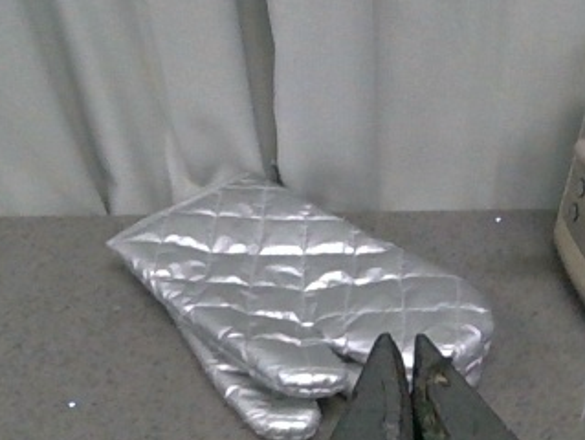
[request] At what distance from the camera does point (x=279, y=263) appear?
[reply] 21.3 in
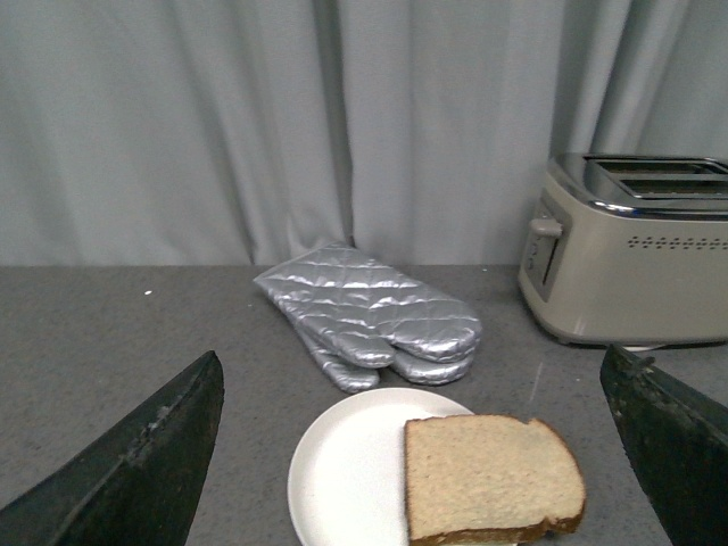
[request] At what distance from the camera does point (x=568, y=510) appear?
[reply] 13.4 in
